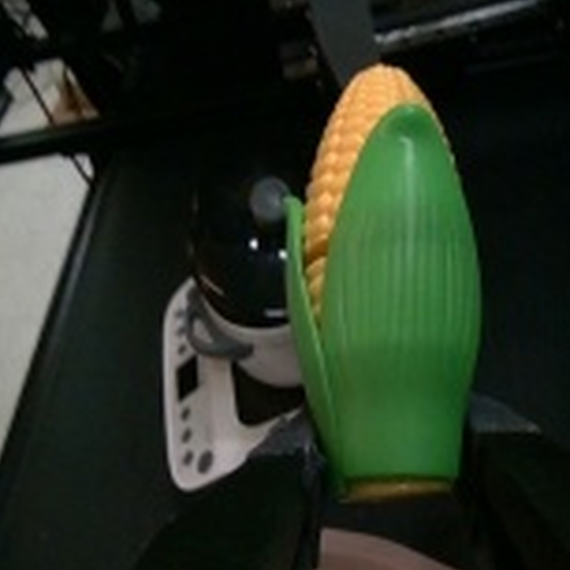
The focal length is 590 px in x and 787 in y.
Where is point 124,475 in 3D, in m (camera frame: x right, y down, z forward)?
(-0.115, 0.104, 0.436)

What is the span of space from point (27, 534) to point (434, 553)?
28.6 cm

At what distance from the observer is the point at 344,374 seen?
0.114 meters

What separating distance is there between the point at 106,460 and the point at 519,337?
316 mm

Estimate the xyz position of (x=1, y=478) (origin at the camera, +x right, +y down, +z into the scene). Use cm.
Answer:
(-21.4, 11.2, 46.6)

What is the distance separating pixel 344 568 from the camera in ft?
1.142

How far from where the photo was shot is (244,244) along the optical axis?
0.339 m

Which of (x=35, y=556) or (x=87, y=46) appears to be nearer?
(x=35, y=556)

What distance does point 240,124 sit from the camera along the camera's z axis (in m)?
0.627

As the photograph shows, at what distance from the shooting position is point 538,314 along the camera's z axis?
42.7 cm

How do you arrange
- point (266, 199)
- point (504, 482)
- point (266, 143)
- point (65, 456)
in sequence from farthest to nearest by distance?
point (266, 143)
point (65, 456)
point (266, 199)
point (504, 482)

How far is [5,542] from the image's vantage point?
43.2 centimetres

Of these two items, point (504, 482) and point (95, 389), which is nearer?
point (504, 482)

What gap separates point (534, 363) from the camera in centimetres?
40.5

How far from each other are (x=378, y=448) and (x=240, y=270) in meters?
0.234

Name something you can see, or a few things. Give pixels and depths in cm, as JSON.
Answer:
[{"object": "yellow corn", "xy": [393, 281], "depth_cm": 11.0}]

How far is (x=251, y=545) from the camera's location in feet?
0.271

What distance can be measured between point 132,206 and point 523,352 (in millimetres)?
394
